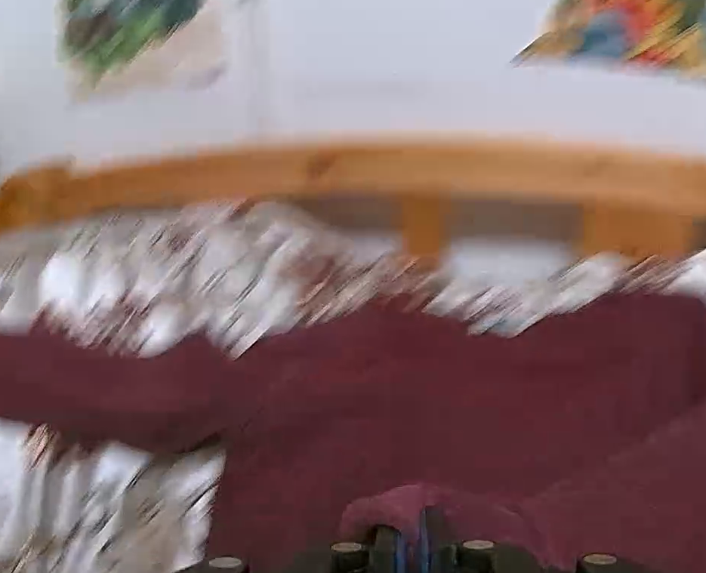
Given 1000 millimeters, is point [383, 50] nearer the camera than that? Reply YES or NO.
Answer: YES.
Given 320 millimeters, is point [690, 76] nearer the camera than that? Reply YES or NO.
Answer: NO.
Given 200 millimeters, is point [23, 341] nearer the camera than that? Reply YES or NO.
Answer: NO.
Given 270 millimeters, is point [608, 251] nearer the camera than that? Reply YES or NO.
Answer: NO.
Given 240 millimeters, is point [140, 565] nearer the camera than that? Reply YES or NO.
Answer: NO.
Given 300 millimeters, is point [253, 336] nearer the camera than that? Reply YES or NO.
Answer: NO.
